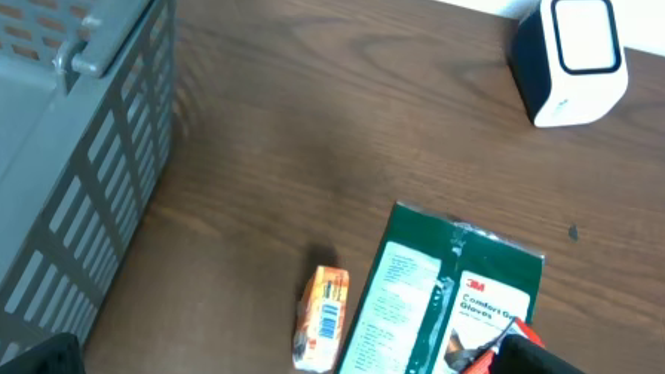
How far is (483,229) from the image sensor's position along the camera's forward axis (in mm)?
481

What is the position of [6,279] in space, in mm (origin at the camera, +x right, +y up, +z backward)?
(-109, -31, -149)

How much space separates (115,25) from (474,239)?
36.2 cm

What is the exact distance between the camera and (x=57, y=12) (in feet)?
1.189

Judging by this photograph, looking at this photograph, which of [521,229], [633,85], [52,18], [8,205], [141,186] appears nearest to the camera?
[8,205]

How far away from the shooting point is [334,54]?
53.4cm

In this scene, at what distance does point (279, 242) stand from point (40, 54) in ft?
0.921

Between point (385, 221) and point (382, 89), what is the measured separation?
0.151 meters

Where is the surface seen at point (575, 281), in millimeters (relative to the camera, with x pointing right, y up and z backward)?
(228, -89, -479)

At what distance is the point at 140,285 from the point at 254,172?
0.476 feet

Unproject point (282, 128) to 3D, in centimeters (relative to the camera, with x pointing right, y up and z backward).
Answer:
(-5.1, 5.9, -48.2)

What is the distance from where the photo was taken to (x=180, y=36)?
50.1 cm

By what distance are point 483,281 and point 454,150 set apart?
0.143 metres

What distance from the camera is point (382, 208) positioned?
467 millimetres

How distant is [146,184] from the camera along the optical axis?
0.356m

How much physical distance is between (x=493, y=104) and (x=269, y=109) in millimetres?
247

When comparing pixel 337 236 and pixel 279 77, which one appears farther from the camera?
pixel 279 77

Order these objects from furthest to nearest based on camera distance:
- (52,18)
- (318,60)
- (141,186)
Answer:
(318,60)
(52,18)
(141,186)

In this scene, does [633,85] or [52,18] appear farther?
[633,85]

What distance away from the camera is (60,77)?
0.178m

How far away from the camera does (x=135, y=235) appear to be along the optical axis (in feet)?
1.336

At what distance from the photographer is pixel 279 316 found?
406mm
